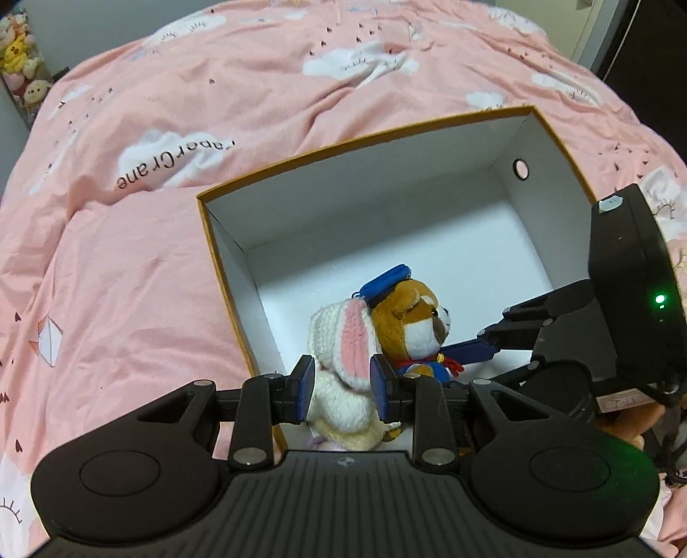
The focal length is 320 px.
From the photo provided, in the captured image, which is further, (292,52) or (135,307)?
(292,52)

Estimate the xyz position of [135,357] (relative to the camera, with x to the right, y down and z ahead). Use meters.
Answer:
(-0.158, 0.049, 0.200)

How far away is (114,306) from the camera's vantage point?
23.4 cm

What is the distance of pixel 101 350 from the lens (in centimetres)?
20.6

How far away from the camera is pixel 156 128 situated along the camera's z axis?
12.75 inches

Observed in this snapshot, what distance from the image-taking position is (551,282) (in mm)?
279

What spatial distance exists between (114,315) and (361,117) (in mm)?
375

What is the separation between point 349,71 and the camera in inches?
16.72

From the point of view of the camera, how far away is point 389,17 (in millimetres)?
571

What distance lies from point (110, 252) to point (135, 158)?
0.14 meters

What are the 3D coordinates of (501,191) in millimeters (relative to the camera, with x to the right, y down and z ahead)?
(168, -109, 307)

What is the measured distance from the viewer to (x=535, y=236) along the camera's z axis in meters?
0.28

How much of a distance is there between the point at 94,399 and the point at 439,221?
35.0 cm

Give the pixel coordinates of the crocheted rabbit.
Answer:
(343, 343)

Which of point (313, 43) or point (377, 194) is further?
point (313, 43)

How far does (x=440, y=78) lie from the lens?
0.45 m

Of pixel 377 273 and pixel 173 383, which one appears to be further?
pixel 377 273

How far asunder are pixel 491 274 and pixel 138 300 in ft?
1.06
